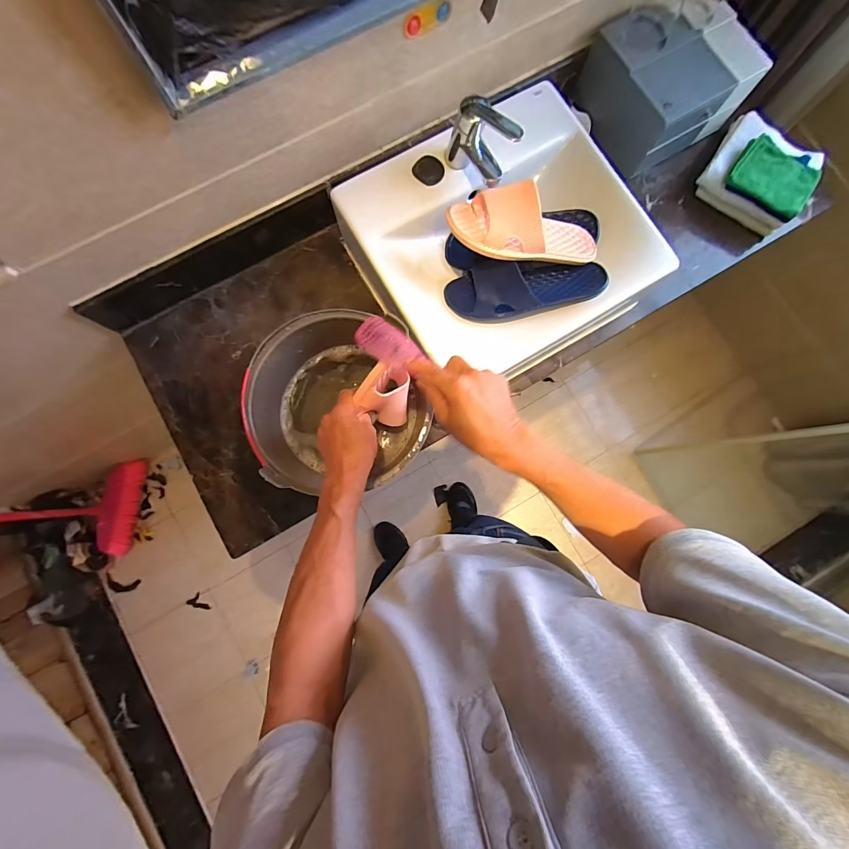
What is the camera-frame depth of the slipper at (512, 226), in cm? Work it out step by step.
Edges: (450, 228), (594, 238)
True size across the view ≈ 22.3 cm
Size in pixels = √((594 − 450)² + (238 − 228)²) = 144 px
Focal length ≈ 380 px
Depth = focal length × true size / size in pixels = 380 × 22.3 / 144 = 58.8 cm
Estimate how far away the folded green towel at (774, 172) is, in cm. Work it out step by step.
Edges: (739, 154), (811, 197)
True size across the view ≈ 15.2 cm
Size in pixels = √((811 − 739)² + (197 − 154)²) = 84 px
Depth = focal length × true size / size in pixels = 380 × 15.2 / 84 = 68.8 cm
